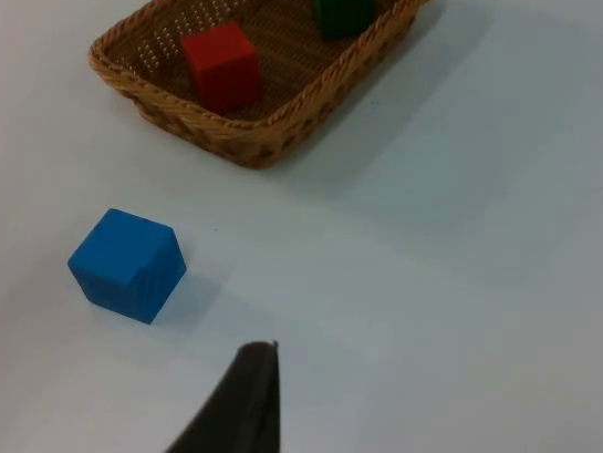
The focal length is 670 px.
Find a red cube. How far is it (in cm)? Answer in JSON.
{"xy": [222, 59], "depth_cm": 52.6}
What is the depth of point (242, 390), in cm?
9.8
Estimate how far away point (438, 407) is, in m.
0.401
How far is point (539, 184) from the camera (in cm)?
50.8
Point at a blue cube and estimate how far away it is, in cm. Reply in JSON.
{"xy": [126, 265], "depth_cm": 42.2}
